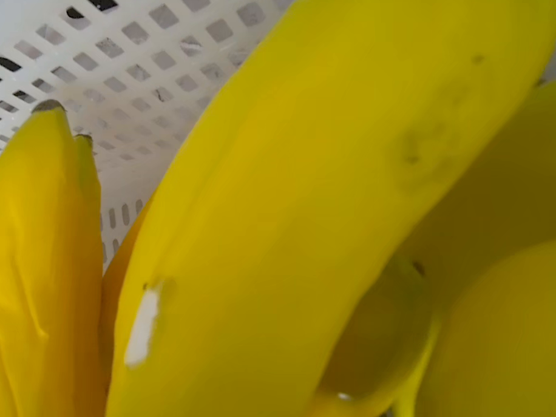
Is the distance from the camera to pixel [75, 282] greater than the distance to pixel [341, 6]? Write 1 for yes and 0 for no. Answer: 1
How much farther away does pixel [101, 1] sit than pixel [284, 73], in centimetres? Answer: around 4.4 cm
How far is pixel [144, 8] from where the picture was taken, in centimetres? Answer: around 11.0 cm
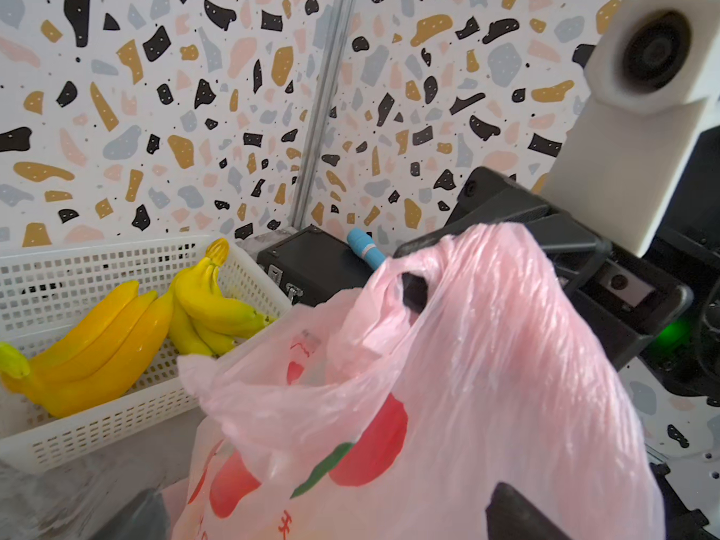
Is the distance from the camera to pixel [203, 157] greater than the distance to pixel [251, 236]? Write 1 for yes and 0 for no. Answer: 0
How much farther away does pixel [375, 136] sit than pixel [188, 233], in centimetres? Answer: around 25.7 cm
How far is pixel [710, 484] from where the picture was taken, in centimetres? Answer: around 35.6 cm
